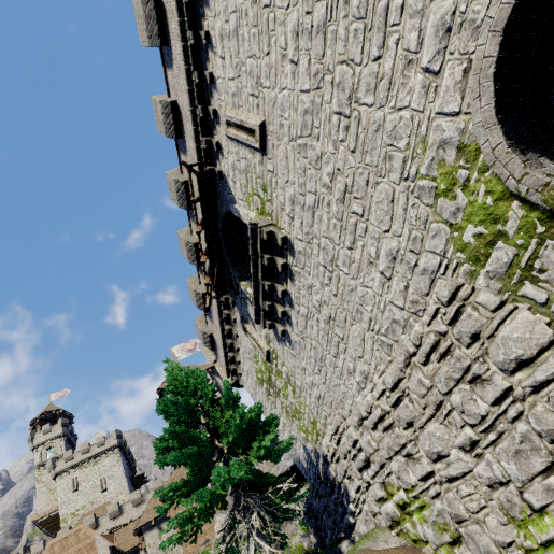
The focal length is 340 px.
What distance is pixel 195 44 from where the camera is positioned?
11311 millimetres

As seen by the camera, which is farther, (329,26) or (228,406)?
(228,406)

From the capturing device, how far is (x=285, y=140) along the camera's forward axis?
8867 millimetres

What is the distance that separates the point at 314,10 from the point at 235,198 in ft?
21.3

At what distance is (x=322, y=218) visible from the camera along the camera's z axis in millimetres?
8485

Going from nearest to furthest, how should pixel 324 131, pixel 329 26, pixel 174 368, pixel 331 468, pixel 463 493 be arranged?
pixel 463 493
pixel 329 26
pixel 324 131
pixel 331 468
pixel 174 368

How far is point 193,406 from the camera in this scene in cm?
1169

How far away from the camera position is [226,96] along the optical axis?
1087cm

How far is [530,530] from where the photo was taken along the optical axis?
4.90 m

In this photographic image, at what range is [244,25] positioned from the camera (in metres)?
8.97

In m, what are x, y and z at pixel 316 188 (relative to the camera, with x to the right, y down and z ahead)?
(0.92, -2.04, 8.34)

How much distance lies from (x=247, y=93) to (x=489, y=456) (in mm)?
9915

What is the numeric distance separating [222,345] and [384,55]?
16002 millimetres

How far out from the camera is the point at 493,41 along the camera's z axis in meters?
4.41

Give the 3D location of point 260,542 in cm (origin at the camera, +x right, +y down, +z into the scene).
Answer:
(-43, 690, 841)

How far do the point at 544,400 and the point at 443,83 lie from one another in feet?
15.0

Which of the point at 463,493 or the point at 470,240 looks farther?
the point at 463,493

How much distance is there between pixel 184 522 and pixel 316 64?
11.4m

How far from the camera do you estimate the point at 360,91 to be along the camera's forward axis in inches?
254

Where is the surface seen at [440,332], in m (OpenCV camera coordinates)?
(2.86, 1.01, 6.10)

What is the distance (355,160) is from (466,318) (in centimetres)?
360

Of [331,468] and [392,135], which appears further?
[331,468]

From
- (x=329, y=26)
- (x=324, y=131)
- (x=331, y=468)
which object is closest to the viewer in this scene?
(x=329, y=26)
